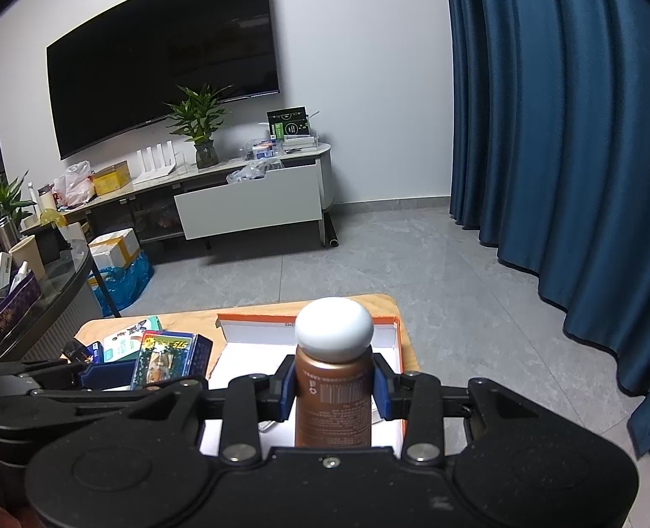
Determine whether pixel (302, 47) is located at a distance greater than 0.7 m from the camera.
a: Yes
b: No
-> a
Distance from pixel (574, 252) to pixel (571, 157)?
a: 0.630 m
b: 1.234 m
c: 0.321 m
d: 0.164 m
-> c
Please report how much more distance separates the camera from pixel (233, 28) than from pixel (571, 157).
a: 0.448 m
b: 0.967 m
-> a
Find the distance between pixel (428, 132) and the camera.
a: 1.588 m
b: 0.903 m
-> a
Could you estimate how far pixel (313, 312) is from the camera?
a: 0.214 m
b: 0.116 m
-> b
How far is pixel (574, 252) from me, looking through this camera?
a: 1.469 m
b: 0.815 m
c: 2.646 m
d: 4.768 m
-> b
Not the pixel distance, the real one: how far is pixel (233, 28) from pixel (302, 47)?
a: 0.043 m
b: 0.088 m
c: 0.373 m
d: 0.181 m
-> c
